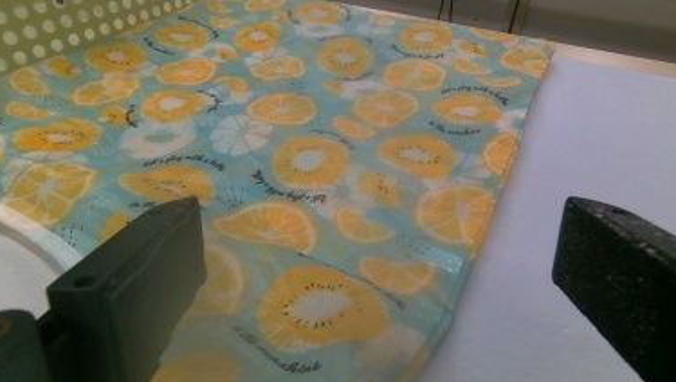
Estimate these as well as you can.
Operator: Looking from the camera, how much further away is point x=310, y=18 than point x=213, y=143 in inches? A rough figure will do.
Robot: 6 in
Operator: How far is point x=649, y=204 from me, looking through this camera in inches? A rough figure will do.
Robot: 8 in
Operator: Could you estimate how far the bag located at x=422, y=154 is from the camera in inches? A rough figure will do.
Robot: 9 in
